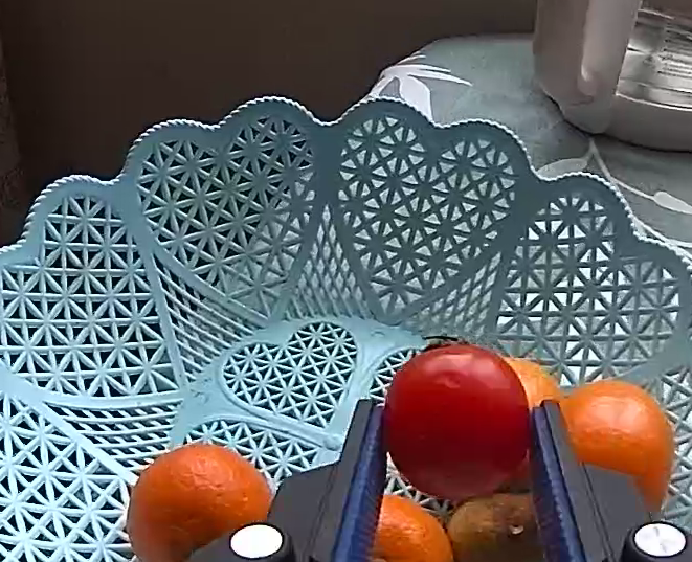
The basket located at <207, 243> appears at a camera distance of 22.9 cm.
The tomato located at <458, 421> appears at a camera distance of 11.0 cm.
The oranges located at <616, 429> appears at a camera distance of 13.9 cm.
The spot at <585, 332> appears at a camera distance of 19.8 cm.
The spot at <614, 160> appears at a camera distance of 33.0 cm.
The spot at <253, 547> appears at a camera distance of 7.8 cm.
